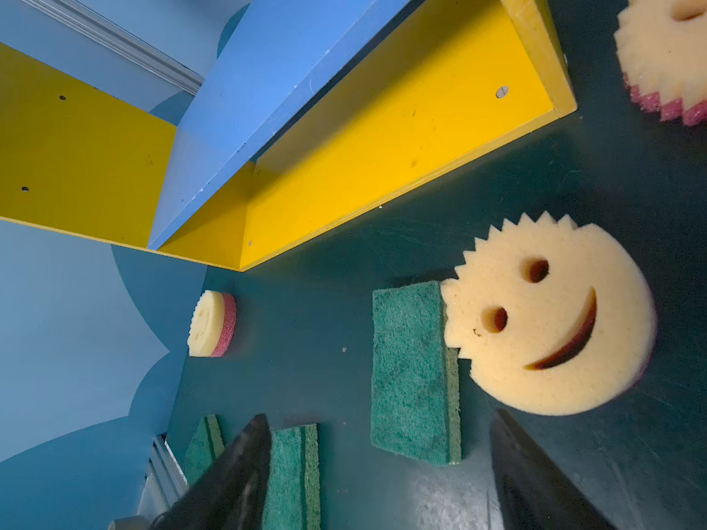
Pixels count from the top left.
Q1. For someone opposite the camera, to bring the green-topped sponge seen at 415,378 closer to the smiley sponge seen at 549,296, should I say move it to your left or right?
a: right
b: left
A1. b

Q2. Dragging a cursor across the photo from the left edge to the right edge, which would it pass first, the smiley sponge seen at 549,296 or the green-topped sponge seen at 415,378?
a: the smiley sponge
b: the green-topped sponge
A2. b

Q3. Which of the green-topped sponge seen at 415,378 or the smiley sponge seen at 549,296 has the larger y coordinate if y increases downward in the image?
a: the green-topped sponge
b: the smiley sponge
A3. a

